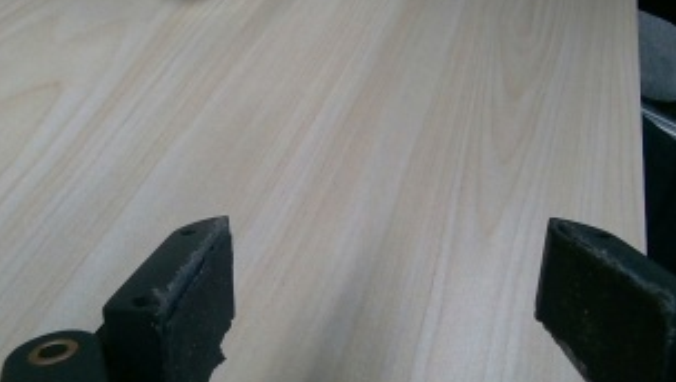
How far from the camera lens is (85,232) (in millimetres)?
149

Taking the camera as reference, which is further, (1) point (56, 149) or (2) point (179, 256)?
(1) point (56, 149)

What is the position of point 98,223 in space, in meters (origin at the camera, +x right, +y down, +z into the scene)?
(-0.075, 0.010, 0.152)

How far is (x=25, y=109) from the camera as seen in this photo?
0.17 meters

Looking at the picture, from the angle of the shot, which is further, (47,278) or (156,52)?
(156,52)

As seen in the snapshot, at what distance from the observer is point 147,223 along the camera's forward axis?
0.16 m

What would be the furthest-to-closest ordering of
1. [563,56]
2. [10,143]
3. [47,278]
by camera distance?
1. [563,56]
2. [10,143]
3. [47,278]

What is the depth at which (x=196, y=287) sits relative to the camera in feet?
0.25

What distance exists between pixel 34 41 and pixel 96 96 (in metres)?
0.04

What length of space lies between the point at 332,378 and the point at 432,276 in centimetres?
5.1

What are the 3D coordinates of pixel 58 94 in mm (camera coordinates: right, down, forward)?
(-100, -34, 176)

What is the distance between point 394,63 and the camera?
0.23 m

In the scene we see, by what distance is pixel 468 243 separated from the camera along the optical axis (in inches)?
7.01

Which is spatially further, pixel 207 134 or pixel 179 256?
pixel 207 134

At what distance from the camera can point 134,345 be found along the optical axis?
0.217ft

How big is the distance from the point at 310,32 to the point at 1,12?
0.399 feet

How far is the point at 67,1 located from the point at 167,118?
7.2cm

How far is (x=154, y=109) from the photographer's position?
0.18 meters

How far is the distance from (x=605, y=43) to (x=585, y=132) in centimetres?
8.0

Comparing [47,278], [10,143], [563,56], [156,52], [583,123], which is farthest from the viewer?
[563,56]

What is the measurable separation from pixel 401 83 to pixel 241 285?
11.9cm

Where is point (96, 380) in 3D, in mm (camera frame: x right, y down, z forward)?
(-30, 24, 59)

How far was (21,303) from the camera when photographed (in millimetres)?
134
